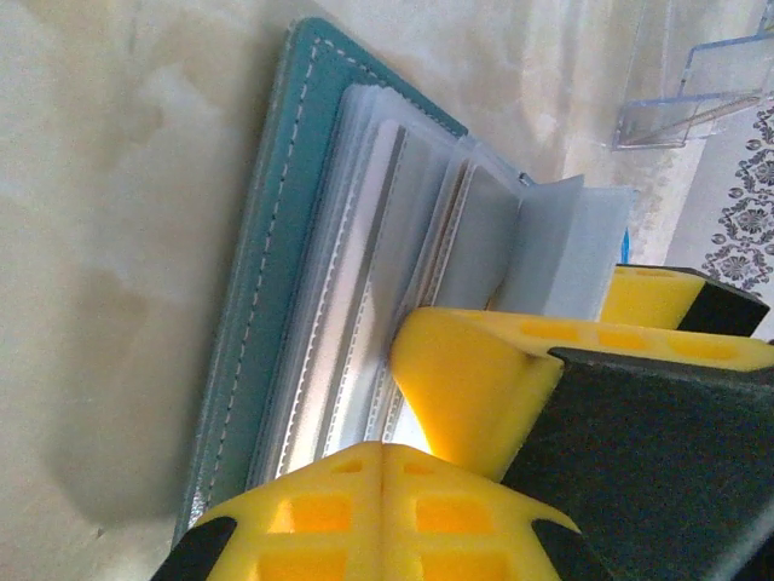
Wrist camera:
How should I move — left/right, up/down — so the gripper aims at the card holder at (272, 279)?
Answer:
Left: 1.9 centimeters / up: 3.9 centimeters
camera to the card holder at (272, 279) distance pls
Answer:
About 7.9 centimeters
